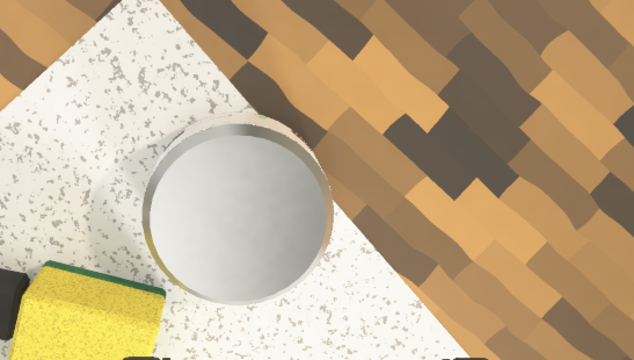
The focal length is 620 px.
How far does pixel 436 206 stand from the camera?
0.319 meters

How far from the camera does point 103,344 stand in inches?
10.84

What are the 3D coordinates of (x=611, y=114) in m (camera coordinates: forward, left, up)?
(0.317, -0.142, 0.032)

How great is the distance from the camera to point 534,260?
33.5 centimetres

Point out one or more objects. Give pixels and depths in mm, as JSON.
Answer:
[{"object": "can", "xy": [238, 209], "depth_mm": 268}, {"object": "sponge", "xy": [72, 346], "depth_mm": 274}]

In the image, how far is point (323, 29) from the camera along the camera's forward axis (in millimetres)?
285

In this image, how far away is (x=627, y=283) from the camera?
0.346 metres

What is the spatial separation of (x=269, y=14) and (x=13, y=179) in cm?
14.5

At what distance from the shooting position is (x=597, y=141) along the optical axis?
1.049 ft

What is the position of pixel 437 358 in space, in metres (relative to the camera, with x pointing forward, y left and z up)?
(0.344, -0.064, -0.095)

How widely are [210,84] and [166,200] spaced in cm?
6.0

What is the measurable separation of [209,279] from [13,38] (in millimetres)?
140

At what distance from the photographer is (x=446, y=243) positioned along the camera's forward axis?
1.067ft

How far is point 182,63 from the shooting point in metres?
0.280
